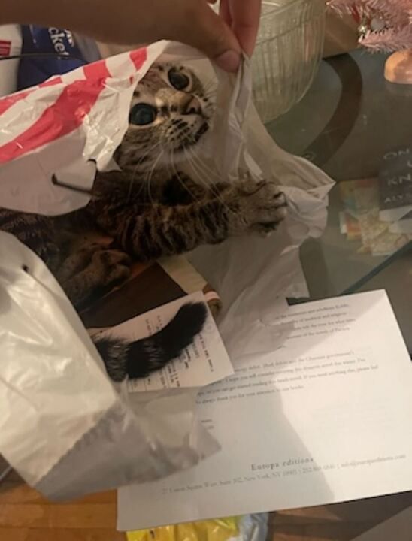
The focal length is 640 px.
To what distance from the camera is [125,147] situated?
1.98 ft

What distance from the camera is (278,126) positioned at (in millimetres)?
763

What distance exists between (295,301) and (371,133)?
0.85ft

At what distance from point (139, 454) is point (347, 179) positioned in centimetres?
41

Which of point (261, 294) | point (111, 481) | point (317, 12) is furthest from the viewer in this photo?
point (317, 12)

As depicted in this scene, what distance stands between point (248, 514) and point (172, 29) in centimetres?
34

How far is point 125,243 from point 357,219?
0.24 meters

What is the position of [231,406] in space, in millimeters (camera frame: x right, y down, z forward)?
(20, 106, 501)

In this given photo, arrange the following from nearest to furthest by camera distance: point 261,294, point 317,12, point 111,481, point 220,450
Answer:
point 111,481, point 220,450, point 261,294, point 317,12

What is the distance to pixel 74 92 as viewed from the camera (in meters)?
0.53

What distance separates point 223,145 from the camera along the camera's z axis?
60 cm

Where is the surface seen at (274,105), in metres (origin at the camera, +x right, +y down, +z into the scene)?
(0.08, -0.19, 0.75)

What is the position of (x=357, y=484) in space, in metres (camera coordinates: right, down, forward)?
(0.11, 0.15, 0.45)

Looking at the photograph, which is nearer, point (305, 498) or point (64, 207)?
point (305, 498)

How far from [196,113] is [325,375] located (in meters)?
0.27

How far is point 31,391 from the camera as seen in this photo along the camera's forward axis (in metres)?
0.39

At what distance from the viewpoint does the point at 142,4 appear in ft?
1.36

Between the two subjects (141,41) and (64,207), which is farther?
(64,207)

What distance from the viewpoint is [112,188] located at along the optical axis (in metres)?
0.65

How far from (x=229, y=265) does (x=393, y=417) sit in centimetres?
22

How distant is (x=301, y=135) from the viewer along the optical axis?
2.47 ft

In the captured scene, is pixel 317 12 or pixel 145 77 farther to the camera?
pixel 317 12

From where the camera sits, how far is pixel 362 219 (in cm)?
65
